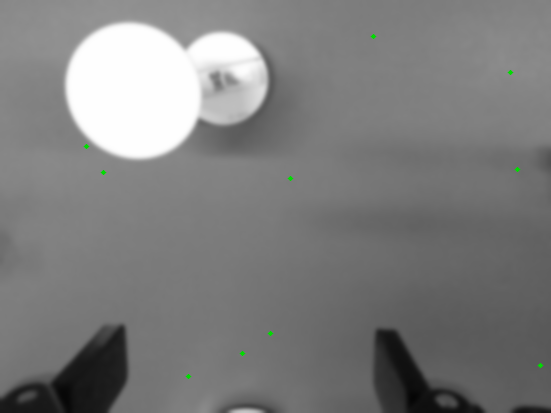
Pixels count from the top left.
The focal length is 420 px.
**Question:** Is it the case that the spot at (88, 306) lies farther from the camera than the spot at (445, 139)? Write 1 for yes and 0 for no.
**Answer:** 1

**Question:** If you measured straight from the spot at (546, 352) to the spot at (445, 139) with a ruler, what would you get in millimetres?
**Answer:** Around 393 millimeters

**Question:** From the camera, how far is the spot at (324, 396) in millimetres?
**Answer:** Around 716 millimeters

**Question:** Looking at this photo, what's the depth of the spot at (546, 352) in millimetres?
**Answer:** Around 679 millimeters

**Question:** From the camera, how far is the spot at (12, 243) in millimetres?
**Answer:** Around 657 millimeters

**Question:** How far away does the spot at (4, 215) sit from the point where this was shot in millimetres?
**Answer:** Around 643 millimeters

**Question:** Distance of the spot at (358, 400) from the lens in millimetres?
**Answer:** Around 716 millimeters

